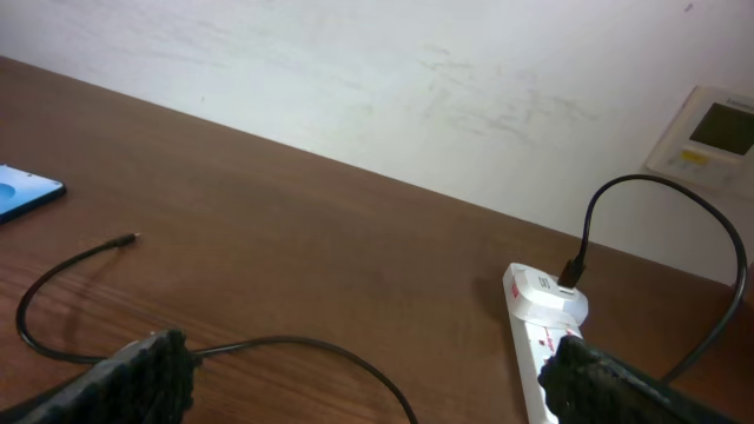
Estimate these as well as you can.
> Do you need to move left to be aligned with the phone near (30, 190)?
Yes.
> In this picture, how far from the camera is the phone near (30, 190)? A rough figure will do.
36 cm.
